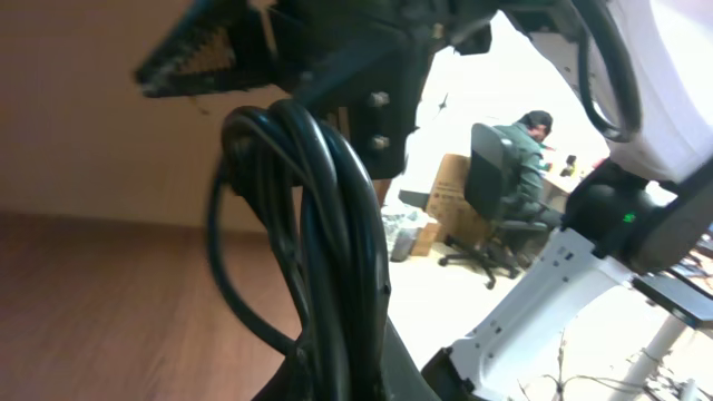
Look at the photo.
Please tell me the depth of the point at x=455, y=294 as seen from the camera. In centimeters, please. 232.2 centimeters
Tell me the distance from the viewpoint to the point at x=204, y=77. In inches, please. 7.9 inches
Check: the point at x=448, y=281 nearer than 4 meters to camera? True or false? true
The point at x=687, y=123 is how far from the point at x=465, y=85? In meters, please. 2.347 meters
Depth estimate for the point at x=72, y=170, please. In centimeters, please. 73.3 centimeters
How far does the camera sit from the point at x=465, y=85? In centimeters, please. 246.3 centimeters
